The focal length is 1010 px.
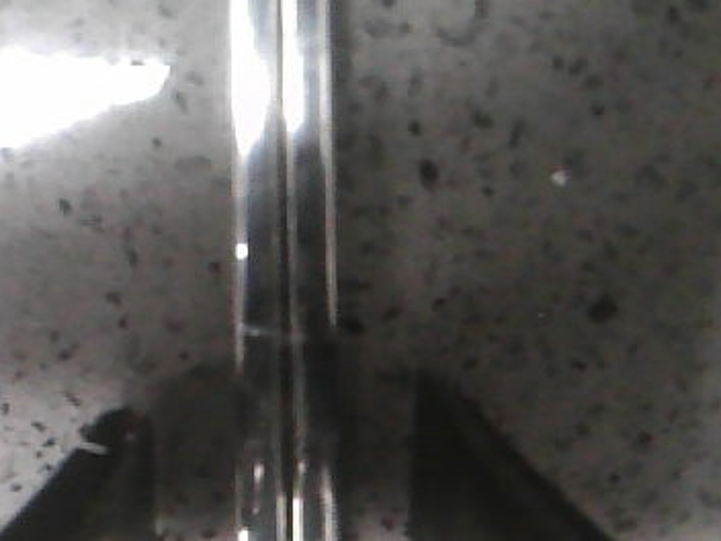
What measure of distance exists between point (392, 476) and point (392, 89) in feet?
0.134

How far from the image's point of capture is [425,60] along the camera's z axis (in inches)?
4.24

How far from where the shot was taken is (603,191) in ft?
0.377

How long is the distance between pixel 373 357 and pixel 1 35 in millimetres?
56

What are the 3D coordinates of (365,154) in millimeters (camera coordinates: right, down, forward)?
(1, -13, 112)

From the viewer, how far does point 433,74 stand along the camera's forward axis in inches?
4.27

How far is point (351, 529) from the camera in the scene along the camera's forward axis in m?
0.100

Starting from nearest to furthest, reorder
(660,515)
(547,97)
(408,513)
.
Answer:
1. (408,513)
2. (547,97)
3. (660,515)

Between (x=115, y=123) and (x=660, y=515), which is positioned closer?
(x=115, y=123)

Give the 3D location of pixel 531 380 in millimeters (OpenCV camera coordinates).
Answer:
(20, 13, 124)

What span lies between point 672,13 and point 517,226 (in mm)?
28

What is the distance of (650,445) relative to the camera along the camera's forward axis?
12.9cm

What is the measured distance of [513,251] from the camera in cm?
11.7

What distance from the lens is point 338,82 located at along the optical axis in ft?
0.354

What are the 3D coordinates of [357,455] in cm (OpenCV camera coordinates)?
(0.0, 1.8, 10.0)

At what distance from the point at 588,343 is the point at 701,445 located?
2.0 centimetres

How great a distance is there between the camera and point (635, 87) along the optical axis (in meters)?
0.110

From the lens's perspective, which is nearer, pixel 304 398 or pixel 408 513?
pixel 408 513

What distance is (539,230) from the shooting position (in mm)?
116

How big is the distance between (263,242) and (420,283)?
19 mm

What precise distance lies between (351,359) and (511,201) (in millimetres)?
27

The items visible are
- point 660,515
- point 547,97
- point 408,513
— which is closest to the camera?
point 408,513
